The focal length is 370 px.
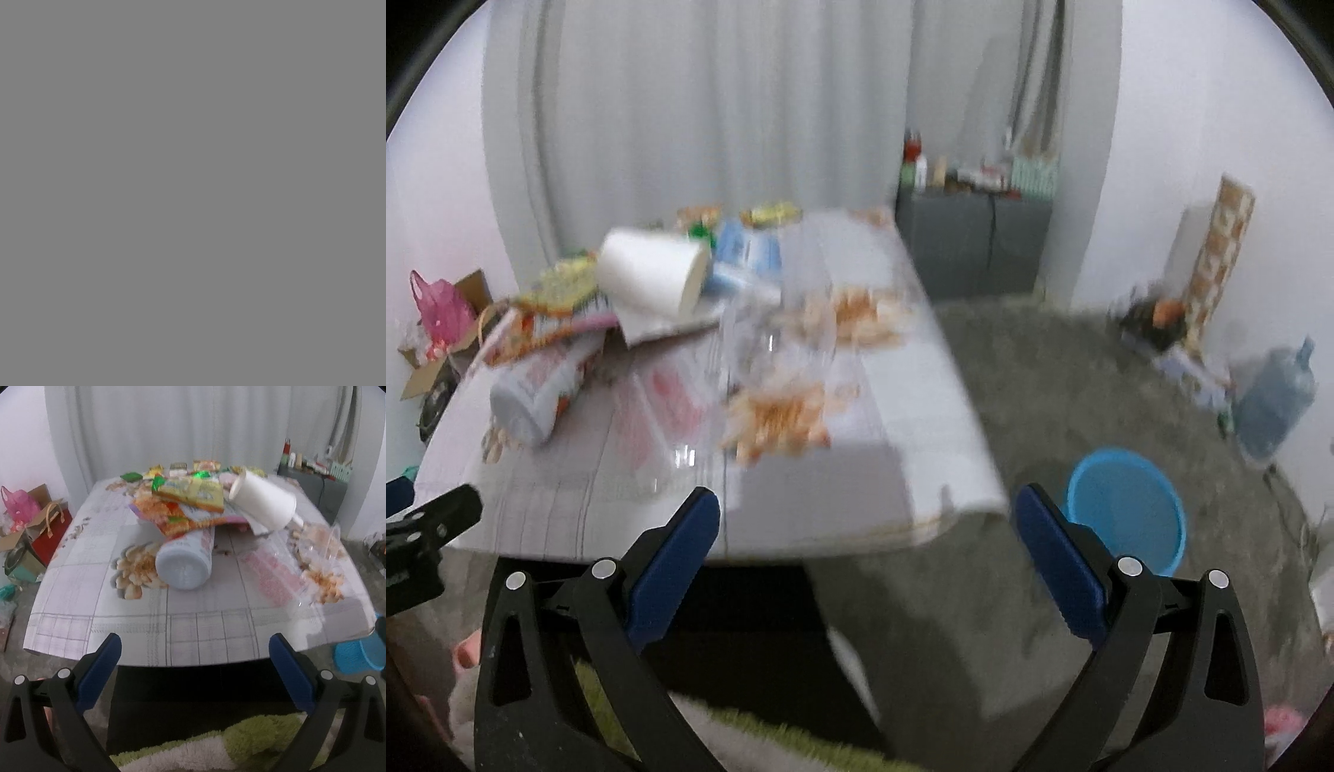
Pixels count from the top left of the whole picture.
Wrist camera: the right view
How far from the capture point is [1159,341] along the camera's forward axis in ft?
3.127

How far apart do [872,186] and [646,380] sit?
106.1 cm

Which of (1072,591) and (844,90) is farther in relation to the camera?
(844,90)

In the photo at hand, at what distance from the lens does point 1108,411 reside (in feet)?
2.919

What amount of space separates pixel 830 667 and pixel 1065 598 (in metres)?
0.221

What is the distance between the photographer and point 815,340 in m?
0.302

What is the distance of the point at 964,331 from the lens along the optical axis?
1139 mm

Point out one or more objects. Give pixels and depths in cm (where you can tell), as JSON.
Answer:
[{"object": "grey cabinet", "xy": [979, 244], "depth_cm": 111.8}, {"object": "blue mesh basket", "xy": [1128, 511]}, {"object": "paper cup", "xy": [653, 277], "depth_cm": 22.4}, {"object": "water jug", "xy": [1276, 404]}]

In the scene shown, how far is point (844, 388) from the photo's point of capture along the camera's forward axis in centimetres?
26.1

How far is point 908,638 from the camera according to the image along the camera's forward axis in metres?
0.511

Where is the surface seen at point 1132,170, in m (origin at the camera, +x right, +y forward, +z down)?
(0.945, 0.874, -0.791)

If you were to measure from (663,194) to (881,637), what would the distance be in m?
1.328

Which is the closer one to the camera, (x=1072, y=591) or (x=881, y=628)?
(x=1072, y=591)

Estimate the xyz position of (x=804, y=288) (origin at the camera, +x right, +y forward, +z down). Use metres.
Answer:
(-0.069, 0.373, -0.109)

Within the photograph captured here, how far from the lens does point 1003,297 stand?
4.251 ft

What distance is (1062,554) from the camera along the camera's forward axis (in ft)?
0.239

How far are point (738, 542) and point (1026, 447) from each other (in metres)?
0.773

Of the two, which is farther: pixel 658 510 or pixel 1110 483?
pixel 1110 483
